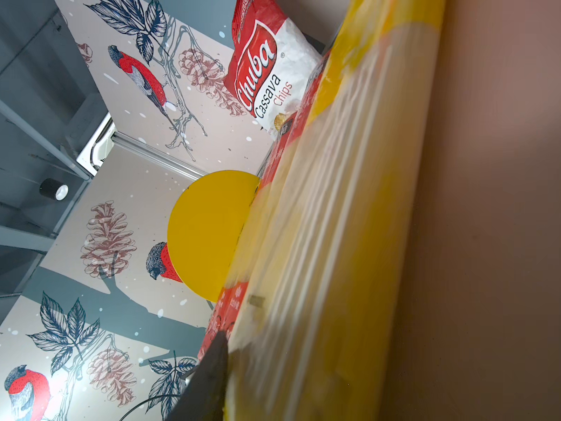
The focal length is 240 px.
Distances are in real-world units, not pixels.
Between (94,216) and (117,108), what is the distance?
1.135 feet

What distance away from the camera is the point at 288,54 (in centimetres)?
29.4

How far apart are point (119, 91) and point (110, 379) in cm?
79.0

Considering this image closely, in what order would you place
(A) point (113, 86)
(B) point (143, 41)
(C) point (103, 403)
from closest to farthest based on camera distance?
(B) point (143, 41) → (A) point (113, 86) → (C) point (103, 403)

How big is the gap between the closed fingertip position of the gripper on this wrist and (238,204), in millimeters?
300

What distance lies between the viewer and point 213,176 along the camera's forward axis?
379 mm

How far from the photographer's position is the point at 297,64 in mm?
295

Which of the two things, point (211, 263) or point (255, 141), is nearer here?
point (211, 263)

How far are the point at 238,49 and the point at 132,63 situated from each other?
0.352 meters

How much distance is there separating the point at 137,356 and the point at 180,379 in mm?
151

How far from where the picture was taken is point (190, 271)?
338 millimetres

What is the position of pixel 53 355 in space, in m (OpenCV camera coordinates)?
(-0.662, 0.395, 0.652)

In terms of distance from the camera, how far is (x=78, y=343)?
678 millimetres

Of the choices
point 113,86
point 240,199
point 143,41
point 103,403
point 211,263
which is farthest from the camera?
point 103,403

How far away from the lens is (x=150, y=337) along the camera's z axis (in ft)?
2.439

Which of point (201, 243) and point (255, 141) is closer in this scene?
point (201, 243)

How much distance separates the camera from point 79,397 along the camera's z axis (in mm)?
653

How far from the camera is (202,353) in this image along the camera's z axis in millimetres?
250

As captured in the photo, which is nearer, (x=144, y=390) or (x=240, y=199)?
(x=240, y=199)

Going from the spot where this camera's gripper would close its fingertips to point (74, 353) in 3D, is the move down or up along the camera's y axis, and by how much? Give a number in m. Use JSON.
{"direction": "down", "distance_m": 0.348}

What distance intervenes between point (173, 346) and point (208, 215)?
617 millimetres

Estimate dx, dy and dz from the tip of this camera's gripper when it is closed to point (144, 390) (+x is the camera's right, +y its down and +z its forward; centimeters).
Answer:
(-41.2, 46.8, 61.3)

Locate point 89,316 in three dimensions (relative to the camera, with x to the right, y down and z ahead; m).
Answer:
(-0.595, 0.307, 0.701)

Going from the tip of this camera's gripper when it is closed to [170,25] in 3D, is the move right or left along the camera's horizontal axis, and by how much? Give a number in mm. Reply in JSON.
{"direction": "left", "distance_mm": 194}

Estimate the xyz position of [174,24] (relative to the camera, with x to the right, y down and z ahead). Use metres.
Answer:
(-0.190, -0.312, 0.407)

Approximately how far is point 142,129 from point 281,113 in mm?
619

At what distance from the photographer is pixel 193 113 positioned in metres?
0.604
